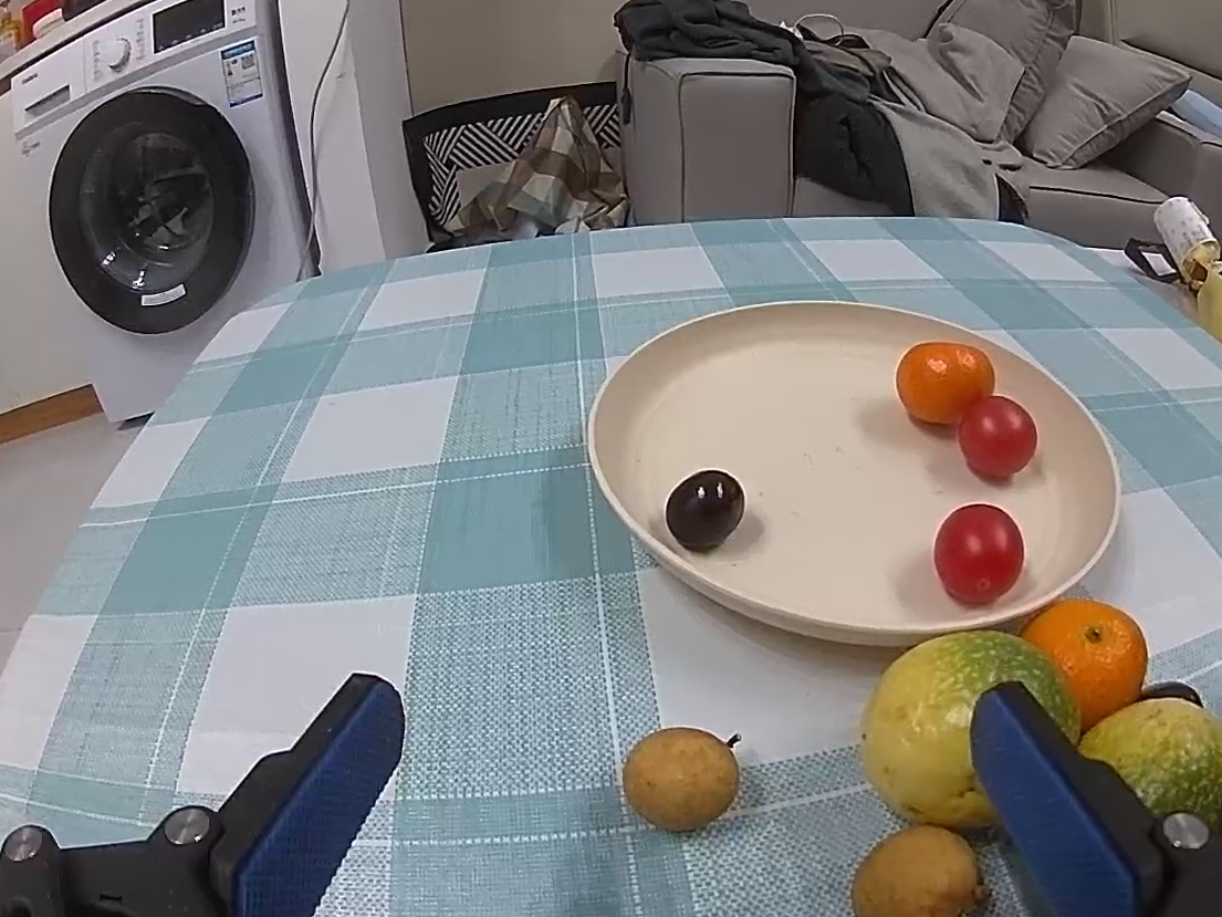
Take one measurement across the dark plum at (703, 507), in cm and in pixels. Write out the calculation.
Actual span ≈ 2.7 cm
Edge pixels: (679, 483), (730, 535)
Span in pixels = √((730 - 679)² + (535 - 483)²) = 73 px
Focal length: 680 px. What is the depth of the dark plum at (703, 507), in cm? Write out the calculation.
Distance = focal length × actual span / span in pixels = 680 × 2.7 / 73 = 25.2 cm
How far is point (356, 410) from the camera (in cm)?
35.2
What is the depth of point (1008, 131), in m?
1.343
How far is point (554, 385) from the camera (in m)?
0.364
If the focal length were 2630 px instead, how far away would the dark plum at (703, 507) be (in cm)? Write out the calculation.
Distance = focal length × actual span / span in pixels = 2630 × 2.7 / 73 = 97.3 cm
